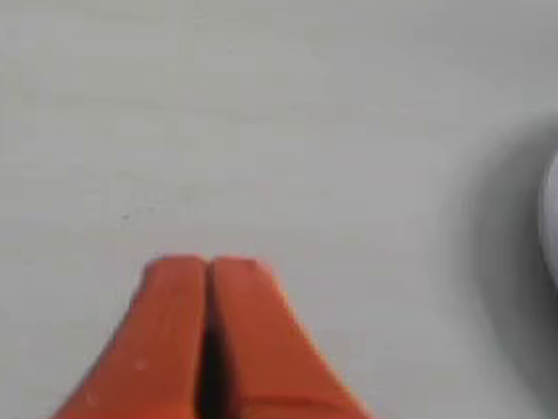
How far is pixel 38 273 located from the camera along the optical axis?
346 millimetres

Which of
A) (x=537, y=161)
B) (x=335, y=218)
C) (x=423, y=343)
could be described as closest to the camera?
(x=423, y=343)

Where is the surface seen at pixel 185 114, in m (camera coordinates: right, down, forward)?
(-0.042, -0.042, 0.427)

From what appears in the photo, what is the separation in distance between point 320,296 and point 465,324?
52 millimetres

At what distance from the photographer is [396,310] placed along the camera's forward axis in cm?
36.2

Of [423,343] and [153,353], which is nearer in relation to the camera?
[153,353]

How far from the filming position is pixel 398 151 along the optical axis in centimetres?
43.2

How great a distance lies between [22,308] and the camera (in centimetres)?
33.4

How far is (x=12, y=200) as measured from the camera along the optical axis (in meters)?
0.37

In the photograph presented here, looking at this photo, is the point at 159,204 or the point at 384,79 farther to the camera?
the point at 384,79

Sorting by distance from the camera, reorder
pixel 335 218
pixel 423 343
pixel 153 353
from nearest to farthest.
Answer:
pixel 153 353 → pixel 423 343 → pixel 335 218

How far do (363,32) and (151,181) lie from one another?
0.551 feet

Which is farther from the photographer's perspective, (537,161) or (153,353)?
(537,161)

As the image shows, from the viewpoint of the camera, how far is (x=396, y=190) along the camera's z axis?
0.41 m

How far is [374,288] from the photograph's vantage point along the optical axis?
1.207 feet

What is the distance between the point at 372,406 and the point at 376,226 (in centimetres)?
8.5

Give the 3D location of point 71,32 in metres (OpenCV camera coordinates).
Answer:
(-0.102, -0.086, 0.461)

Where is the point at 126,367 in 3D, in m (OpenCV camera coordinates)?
(-0.014, 0.014, 0.090)

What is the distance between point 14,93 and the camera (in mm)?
420

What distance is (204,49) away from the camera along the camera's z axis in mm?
467

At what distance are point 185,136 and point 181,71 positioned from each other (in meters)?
0.05

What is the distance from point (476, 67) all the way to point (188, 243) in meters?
0.20

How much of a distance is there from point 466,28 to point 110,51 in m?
0.20
